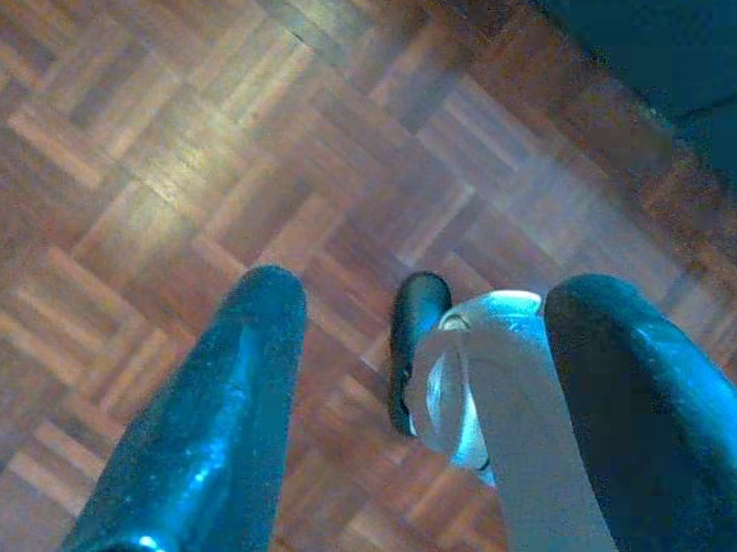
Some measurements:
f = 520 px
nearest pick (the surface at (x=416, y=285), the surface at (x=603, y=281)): The surface at (x=603, y=281).
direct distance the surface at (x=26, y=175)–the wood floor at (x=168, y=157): 16.9 centimeters.
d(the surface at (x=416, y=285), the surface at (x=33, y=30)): 53.9 centimeters.
